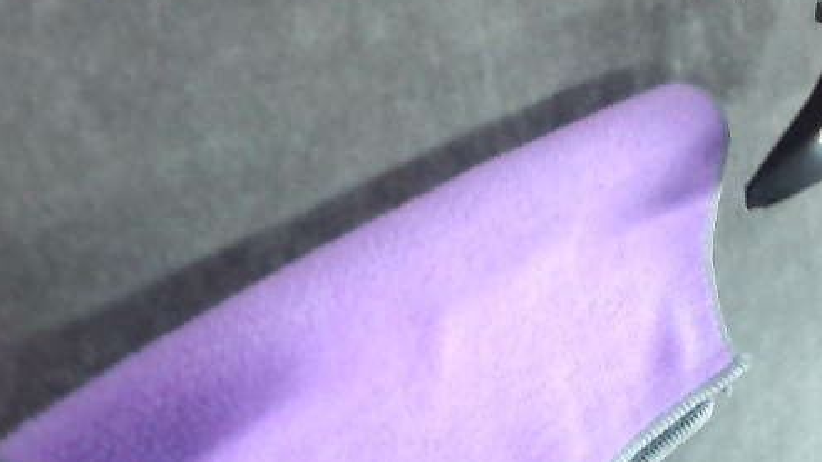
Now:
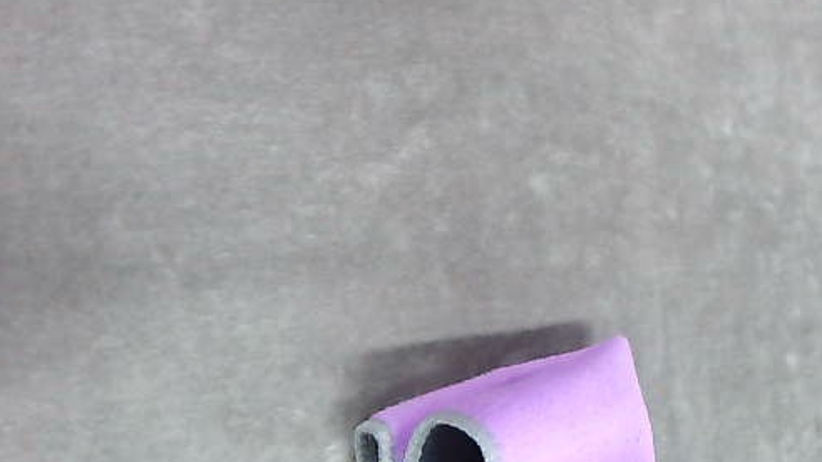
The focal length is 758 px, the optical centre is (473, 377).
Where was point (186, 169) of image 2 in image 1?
out of view
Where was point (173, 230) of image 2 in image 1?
out of view
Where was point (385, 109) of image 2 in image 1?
out of view
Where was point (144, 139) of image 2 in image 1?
out of view
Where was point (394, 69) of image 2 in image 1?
out of view
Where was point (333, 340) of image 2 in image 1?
out of view
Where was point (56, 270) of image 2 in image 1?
out of view
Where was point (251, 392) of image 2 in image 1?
out of view
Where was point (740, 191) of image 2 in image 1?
out of view
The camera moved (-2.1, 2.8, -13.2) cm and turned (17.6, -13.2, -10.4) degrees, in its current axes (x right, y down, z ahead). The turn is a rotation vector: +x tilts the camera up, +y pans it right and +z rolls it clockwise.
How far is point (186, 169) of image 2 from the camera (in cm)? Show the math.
Match in image 1: out of view, so can't triangulate
Depth ≈ 25.7 cm
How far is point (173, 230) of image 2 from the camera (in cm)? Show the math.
Match in image 1: out of view, so can't triangulate
Depth ≈ 25.4 cm
